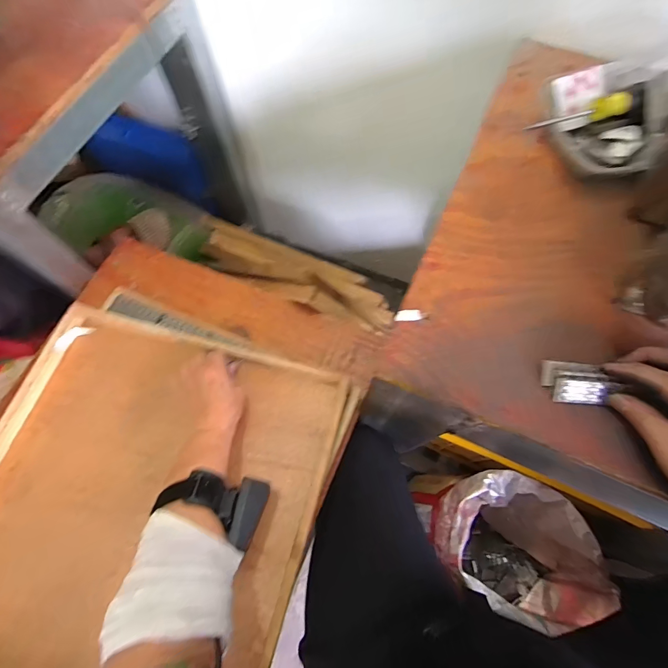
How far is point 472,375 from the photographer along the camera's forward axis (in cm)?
32.3

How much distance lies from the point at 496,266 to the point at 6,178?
59.2cm

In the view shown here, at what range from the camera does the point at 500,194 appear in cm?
40.4

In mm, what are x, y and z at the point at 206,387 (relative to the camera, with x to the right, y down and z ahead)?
(-145, 61, 428)

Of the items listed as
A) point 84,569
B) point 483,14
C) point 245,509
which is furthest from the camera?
point 483,14

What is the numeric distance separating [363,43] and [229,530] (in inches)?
30.63

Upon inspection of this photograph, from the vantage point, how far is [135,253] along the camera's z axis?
64.9cm

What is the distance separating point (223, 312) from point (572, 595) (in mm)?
787

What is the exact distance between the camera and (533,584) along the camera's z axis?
77.2 centimetres

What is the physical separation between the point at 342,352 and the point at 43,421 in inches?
15.98

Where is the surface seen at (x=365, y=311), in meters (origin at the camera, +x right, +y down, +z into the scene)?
(0.061, -0.043, 0.718)

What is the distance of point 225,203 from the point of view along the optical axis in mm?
1021

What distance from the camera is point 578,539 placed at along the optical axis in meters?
0.65

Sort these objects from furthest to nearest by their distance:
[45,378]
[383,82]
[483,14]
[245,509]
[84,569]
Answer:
[383,82], [483,14], [45,378], [84,569], [245,509]

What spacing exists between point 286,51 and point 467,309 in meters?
0.64

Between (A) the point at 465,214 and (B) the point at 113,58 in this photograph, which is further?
(B) the point at 113,58

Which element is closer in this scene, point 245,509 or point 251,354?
point 245,509

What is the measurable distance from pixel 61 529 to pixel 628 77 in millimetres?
817

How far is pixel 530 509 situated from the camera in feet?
2.31

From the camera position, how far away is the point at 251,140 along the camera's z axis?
0.86 m

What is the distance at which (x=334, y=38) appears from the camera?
666 millimetres

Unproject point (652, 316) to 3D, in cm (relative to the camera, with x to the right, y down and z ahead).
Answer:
(23.7, -1.3, 28.1)

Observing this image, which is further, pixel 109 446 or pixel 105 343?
pixel 105 343
